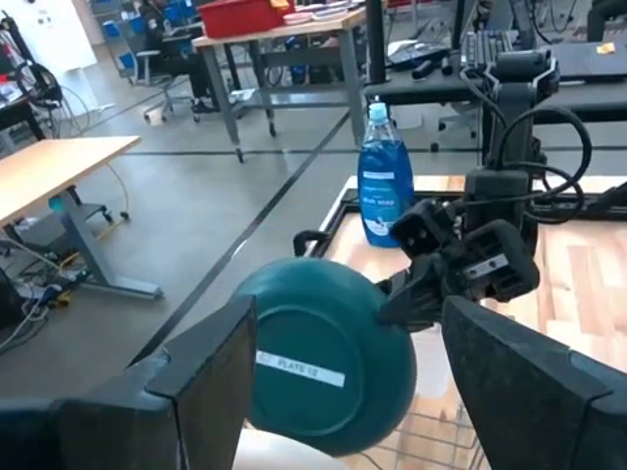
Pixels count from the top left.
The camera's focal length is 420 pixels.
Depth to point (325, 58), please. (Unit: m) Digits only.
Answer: 3.243
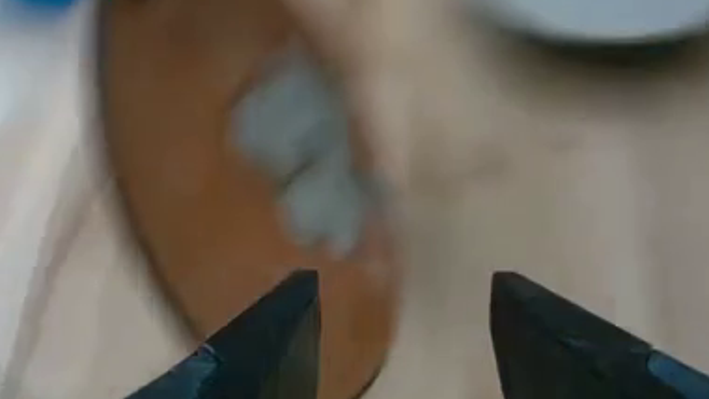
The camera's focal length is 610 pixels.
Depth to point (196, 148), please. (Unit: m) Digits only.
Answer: 0.225
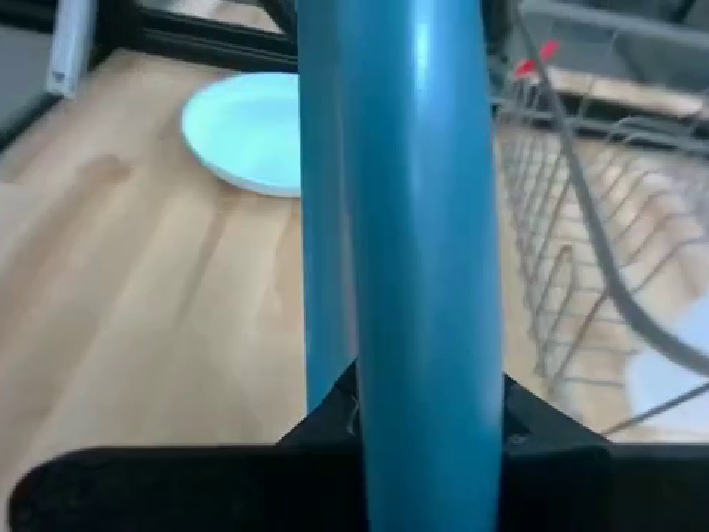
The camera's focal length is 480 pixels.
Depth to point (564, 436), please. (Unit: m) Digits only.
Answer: 0.057
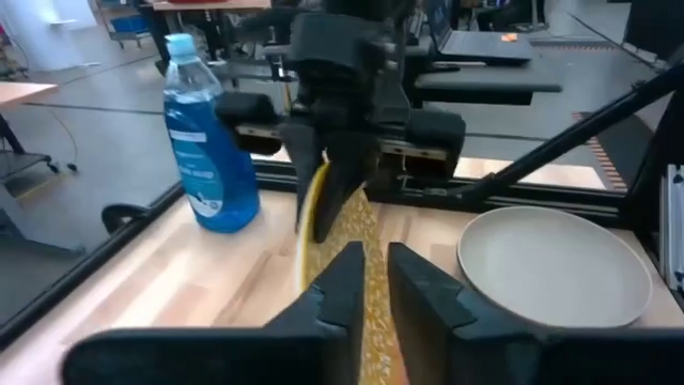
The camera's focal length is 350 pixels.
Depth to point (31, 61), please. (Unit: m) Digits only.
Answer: 4.120
